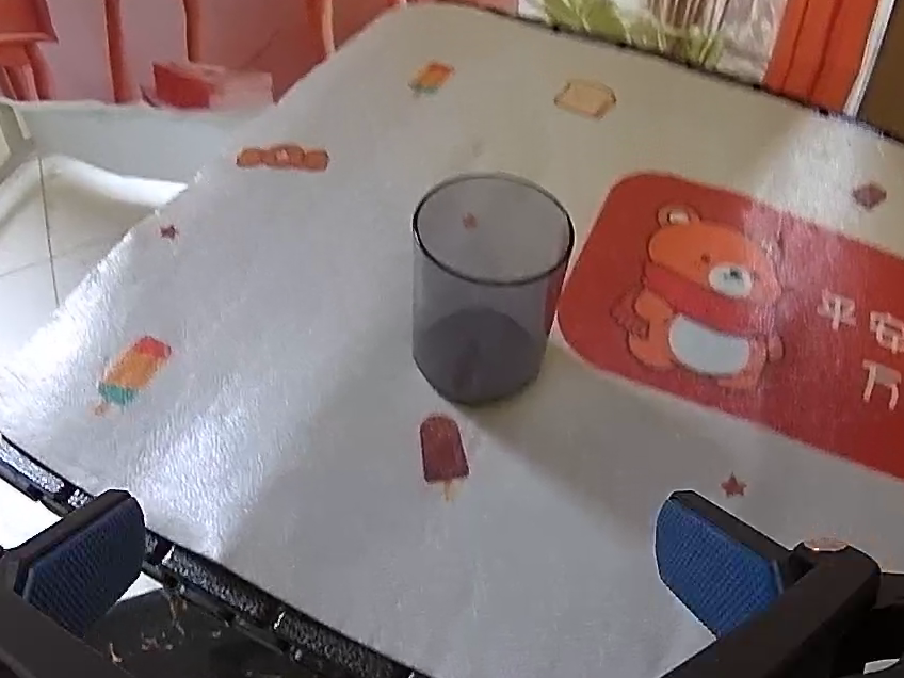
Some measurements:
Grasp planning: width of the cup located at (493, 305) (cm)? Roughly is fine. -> 6 centimetres
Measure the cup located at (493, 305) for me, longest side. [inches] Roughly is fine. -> 4 inches
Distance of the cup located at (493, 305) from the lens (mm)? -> 333 millimetres
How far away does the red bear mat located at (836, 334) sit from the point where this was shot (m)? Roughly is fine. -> 0.42 metres
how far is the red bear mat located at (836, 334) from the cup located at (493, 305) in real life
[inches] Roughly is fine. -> 9 inches
